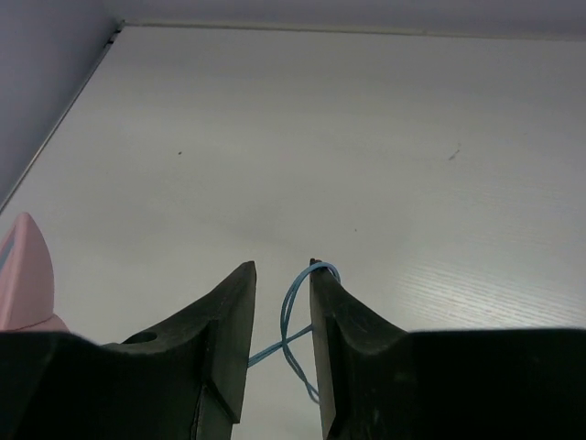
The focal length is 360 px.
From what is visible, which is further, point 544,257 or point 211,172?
point 211,172

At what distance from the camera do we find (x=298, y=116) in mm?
501

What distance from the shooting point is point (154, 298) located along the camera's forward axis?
443 millimetres

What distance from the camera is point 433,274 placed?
371mm

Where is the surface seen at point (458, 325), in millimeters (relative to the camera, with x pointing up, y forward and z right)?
(-99, 345, 157)

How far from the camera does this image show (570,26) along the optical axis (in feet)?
1.447

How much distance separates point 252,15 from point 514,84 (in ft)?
1.354

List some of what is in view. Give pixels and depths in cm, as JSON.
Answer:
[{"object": "pink cat ear", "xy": [23, 275], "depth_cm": 14.8}]

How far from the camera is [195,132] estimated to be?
0.539 meters

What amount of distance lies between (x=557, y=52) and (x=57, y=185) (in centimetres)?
72.8

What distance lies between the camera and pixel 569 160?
38.1 cm

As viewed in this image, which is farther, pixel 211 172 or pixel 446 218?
pixel 211 172

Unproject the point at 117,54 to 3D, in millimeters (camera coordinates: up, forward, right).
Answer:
(317, 675, -334)

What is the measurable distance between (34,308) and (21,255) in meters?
0.023

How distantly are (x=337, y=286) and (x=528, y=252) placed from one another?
0.326 metres

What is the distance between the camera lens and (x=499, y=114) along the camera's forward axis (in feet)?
1.392

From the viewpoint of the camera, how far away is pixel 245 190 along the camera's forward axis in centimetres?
47.3

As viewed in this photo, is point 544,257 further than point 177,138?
No
